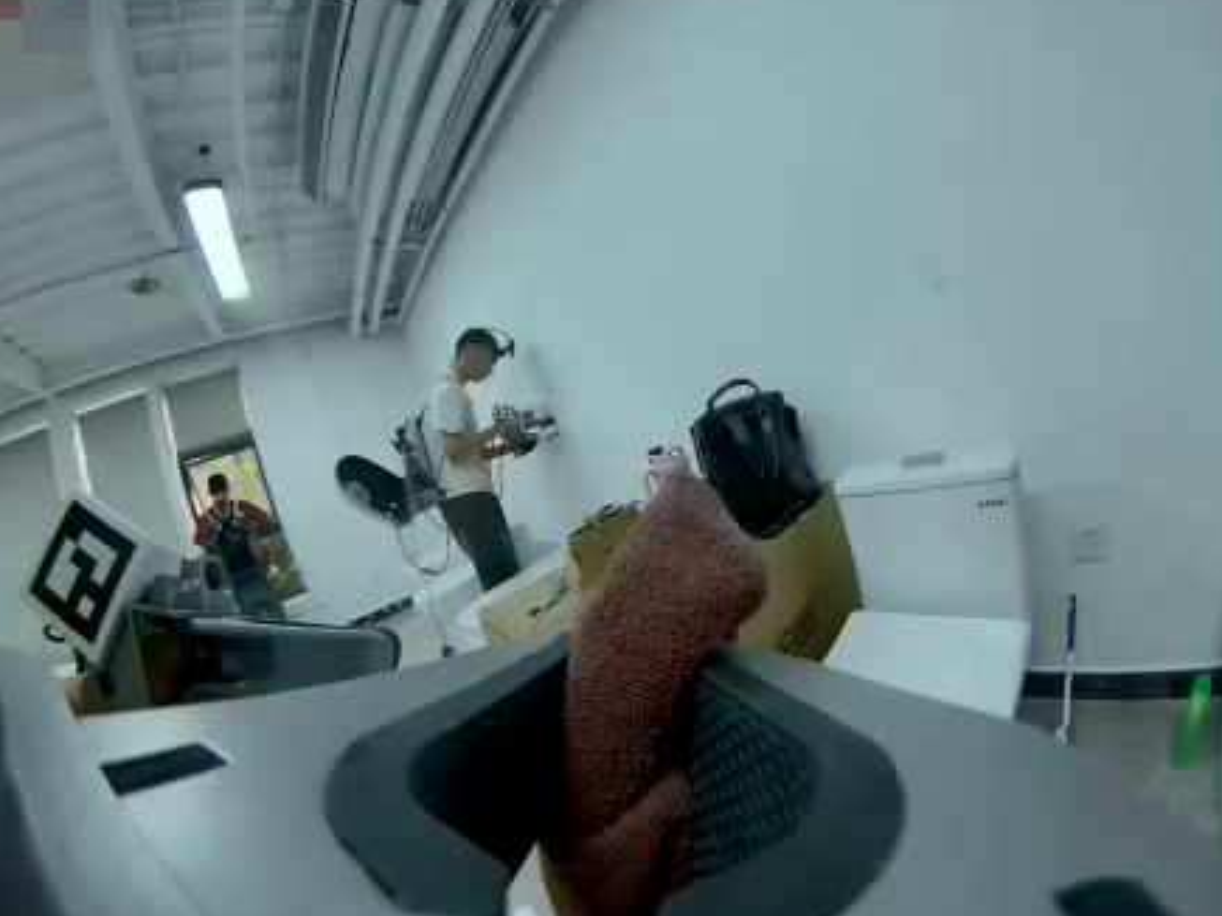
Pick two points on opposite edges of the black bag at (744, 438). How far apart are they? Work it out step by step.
Real size ≈ 35.0 cm
Edge pixels: (713, 396), (800, 513)
Size in pixels = √((800 - 713)² + (513 - 396)²) = 146 px
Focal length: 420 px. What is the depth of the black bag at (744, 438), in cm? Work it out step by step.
Depth = focal length × real size / size in pixels = 420 × 35.0 / 146 = 100.7 cm
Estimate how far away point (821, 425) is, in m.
1.05
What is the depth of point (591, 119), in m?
1.34
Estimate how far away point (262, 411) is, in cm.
296.2
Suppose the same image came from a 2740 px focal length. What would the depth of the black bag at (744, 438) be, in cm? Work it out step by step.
Depth = focal length × real size / size in pixels = 2740 × 35.0 / 146 = 656.8 cm
